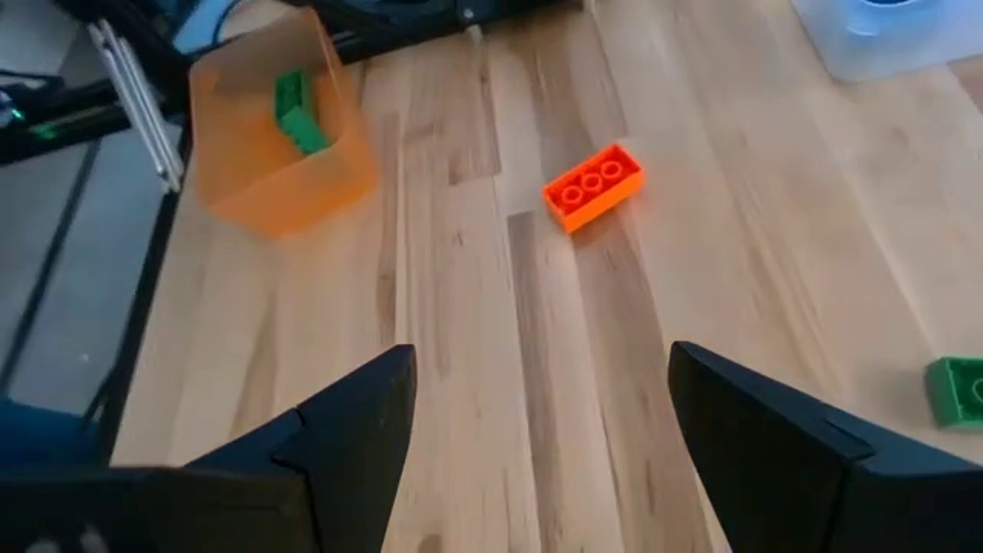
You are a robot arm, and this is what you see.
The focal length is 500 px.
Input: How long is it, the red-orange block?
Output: about 6.9 cm
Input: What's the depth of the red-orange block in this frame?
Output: about 34.1 cm
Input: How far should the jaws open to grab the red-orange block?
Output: about 3.7 cm
